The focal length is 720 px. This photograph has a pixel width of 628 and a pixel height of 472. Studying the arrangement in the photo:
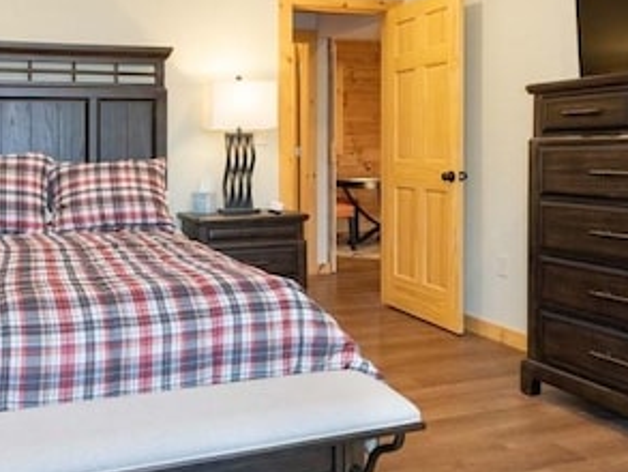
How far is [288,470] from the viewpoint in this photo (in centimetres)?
194

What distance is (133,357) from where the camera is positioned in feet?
6.37

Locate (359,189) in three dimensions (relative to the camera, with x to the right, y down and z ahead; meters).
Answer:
(0.52, -0.58, 9.08)

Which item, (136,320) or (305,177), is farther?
(305,177)

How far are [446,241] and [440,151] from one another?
557 millimetres

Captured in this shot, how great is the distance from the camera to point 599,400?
307 centimetres

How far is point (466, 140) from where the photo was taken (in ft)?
15.3

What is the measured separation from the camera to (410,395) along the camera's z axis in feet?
11.3

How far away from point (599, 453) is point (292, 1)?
127 inches

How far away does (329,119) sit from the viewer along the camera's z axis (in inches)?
269

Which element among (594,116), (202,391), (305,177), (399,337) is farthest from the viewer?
(305,177)

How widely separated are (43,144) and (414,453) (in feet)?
8.67

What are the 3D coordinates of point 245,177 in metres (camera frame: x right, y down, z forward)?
(-0.45, -0.38, 4.56)

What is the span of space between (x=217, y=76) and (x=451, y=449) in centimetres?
275

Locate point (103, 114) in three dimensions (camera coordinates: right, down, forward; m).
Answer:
(-1.26, -0.72, 4.12)

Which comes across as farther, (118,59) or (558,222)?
(118,59)

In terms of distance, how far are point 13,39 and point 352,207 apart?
208 inches

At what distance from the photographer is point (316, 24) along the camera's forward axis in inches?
264

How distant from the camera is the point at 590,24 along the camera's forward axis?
3466 millimetres

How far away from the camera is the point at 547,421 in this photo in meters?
3.15

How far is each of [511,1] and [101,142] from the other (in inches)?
97.9

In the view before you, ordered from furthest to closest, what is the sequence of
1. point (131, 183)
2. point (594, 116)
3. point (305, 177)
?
1. point (305, 177)
2. point (131, 183)
3. point (594, 116)

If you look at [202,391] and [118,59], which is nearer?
[202,391]
